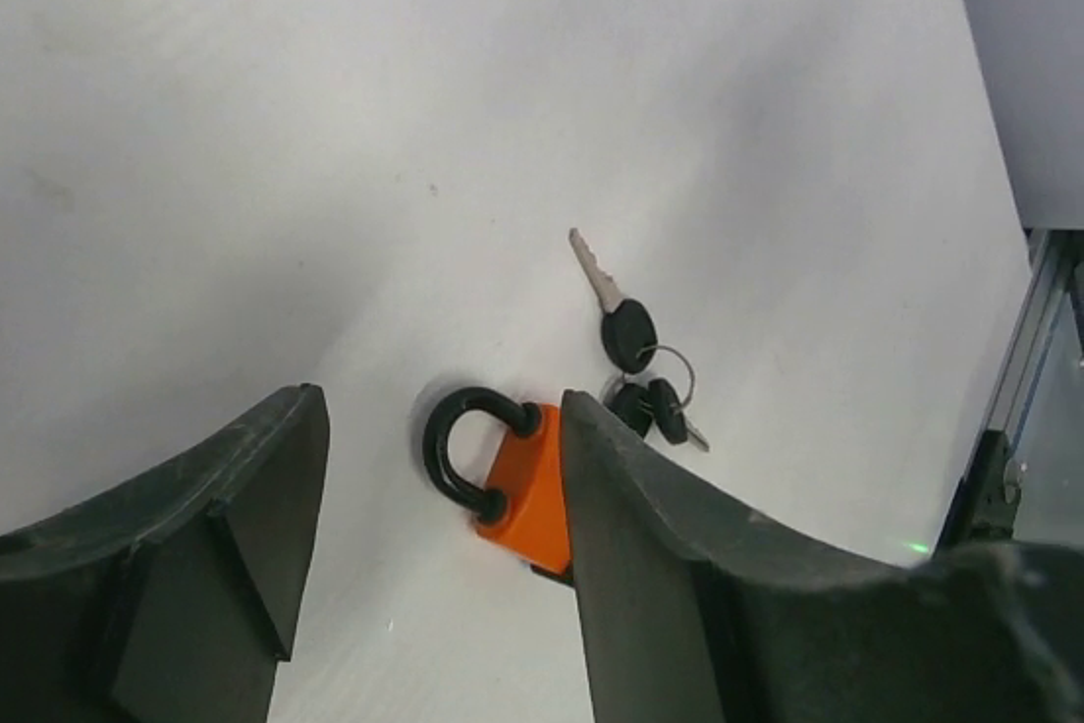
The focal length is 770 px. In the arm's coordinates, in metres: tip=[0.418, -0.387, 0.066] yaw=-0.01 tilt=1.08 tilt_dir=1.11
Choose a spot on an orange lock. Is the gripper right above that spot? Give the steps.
Orange lock: at (519, 509)
Going straight down, the gripper lands at: (317, 385)
Error right in the picture: about 0.054 m
Error up in the picture: about -0.034 m
Picture right, in the arm's axes = (cos(yaw), sin(yaw)) = (cos(-0.01), sin(-0.01)) = (1.000, -0.010)
Picture up, in the arm's axes = (-sin(yaw), cos(yaw)) = (0.010, 1.000)
Move = error right * picture right + error up * picture up = 0.054 * (1.000, -0.010) + (-0.034) * (0.010, 1.000) = (0.054, -0.035) m
Target = tip + move = (0.418, -0.387) + (0.054, -0.035) = (0.472, -0.422) m
Distance to move = sqrt(0.054^2 + (-0.035)^2) = 0.064 m
Lined up (within 0.02 m)? 0.064 >= 0.02, so no
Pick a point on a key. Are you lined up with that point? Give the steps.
Key: at (627, 333)
Going straight down, the gripper lands at: (317, 385)
Error right in the picture: about 0.112 m
Error up in the picture: about 0.014 m
Picture right, in the arm's axes = (cos(yaw), sin(yaw)) = (cos(-0.01), sin(-0.01)) = (1.000, -0.010)
Picture up, in the arm's axes = (-sin(yaw), cos(yaw)) = (0.010, 1.000)
Move = error right * picture right + error up * picture up = 0.112 * (1.000, -0.010) + 0.014 * (0.010, 1.000) = (0.112, 0.013) m
Target = tip + move = (0.418, -0.387) + (0.112, 0.013) = (0.530, -0.374) m
Distance to move = sqrt(0.112^2 + 0.013^2) = 0.113 m
Lined up (within 0.02 m)? 0.113 >= 0.02, so no
